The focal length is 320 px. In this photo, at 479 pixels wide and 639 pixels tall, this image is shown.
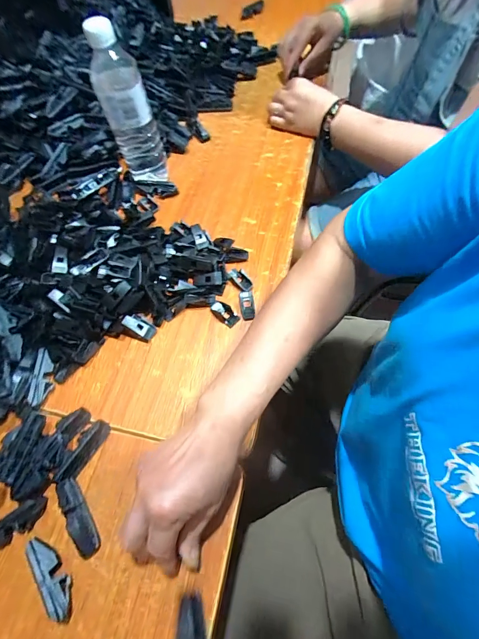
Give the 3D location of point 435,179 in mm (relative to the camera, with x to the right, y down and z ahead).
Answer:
(133, -95, 218)

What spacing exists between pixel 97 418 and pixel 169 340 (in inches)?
4.82

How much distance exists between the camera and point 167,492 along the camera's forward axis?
257mm

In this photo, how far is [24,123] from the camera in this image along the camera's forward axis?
581 millimetres

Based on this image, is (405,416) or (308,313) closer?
(405,416)

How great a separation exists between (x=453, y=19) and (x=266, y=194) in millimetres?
351

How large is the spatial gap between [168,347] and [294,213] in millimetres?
278

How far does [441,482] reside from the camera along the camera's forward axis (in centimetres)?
21.3

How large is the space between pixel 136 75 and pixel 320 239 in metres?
0.370

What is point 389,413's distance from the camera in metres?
0.265

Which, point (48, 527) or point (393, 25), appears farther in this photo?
point (393, 25)

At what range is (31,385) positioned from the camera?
15.06 inches

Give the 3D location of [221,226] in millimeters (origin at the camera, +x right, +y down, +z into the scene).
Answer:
(-28, -143, 498)

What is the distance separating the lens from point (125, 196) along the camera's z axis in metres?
0.543

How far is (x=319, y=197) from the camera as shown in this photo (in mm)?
819

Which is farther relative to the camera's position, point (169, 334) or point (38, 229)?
point (38, 229)

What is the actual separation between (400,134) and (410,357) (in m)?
0.401

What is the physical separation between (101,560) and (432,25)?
827 mm

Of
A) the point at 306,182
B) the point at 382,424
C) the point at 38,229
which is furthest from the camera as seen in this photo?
the point at 306,182

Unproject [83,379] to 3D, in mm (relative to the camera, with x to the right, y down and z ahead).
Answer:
(-193, 74, 399)

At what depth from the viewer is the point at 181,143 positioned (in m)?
0.589

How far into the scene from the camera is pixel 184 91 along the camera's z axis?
66.0 centimetres

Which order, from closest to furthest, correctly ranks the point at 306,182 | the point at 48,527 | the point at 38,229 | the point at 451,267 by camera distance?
the point at 451,267 → the point at 48,527 → the point at 38,229 → the point at 306,182
